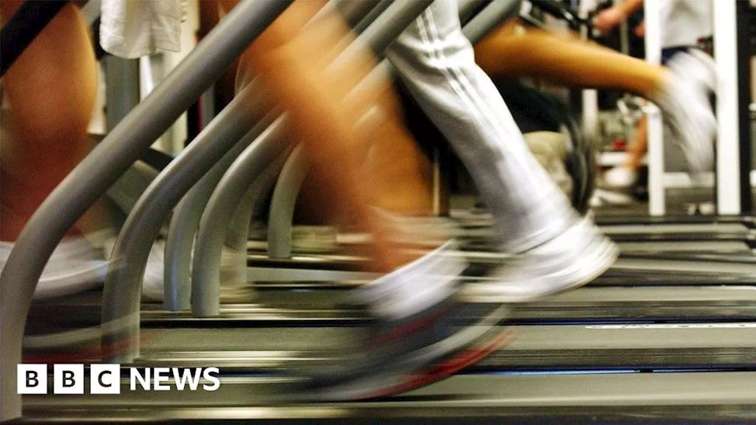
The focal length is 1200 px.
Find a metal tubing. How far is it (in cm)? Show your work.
Pixel: (156, 215)
Opposite edges: (104, 346), (247, 88)
Span in pixels = √((247 - 104)² + (346 - 88)²) = 295 px
True span ≈ 53.3 cm
Depth = focal length · true span / span in pixels = 1200 · 53.3 / 295 = 216.8 cm
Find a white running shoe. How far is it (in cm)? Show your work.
Pixel: (550, 267)
Opposite edges: (465, 297), (613, 242)
Span in pixels = √((613 - 465)² + (297 - 242)²) = 158 px
True span ≈ 30.8 cm
Depth = focal length · true span / span in pixels = 1200 · 30.8 / 158 = 233.9 cm
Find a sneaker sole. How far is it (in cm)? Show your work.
Pixel: (418, 365)
Opposite edges: (303, 401), (510, 330)
Span in pixels = √((510 - 303)² + (401 - 330)²) = 219 px
True span ≈ 35.6 cm
Depth = focal length · true span / span in pixels = 1200 · 35.6 / 219 = 195.1 cm
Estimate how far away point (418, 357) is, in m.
1.937
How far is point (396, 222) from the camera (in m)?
1.945
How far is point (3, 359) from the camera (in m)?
1.909
